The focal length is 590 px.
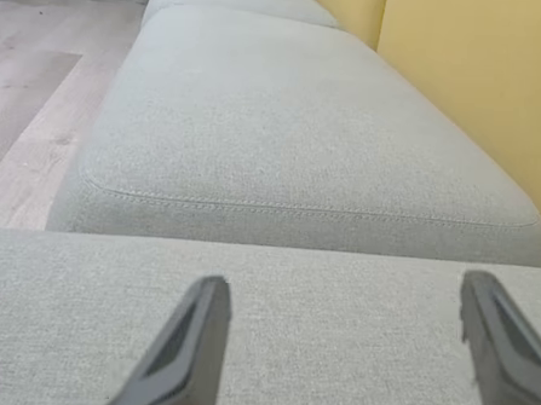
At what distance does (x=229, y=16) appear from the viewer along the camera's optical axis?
4.475 feet

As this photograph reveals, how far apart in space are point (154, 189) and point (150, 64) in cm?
41.1

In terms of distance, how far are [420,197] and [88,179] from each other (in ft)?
1.13

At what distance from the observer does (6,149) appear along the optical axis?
1.44 m

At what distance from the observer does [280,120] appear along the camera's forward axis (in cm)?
72.9

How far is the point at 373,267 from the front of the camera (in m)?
0.44

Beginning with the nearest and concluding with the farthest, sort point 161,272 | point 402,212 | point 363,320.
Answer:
point 363,320, point 161,272, point 402,212

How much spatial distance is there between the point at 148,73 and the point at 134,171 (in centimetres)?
32.5

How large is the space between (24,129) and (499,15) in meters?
1.17

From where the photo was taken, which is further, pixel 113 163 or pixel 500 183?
pixel 500 183

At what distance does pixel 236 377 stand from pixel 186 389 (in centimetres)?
22.2

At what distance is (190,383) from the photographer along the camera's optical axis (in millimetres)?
83

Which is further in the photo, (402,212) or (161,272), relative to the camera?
(402,212)

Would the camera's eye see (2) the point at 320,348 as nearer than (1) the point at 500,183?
Yes

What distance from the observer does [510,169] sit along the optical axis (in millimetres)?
841

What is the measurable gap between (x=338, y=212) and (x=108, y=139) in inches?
10.34

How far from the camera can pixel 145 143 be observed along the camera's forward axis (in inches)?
25.58

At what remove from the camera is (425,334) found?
0.35m

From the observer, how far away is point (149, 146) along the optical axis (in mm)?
645

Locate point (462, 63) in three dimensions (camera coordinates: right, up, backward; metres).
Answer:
(0.344, 0.249, -1.040)

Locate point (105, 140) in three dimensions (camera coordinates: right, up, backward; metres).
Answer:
(-0.174, 0.065, -0.665)

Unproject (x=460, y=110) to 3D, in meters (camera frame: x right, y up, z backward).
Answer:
(0.339, 0.165, -1.034)

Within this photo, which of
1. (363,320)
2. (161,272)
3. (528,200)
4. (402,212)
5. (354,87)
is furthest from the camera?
(354,87)
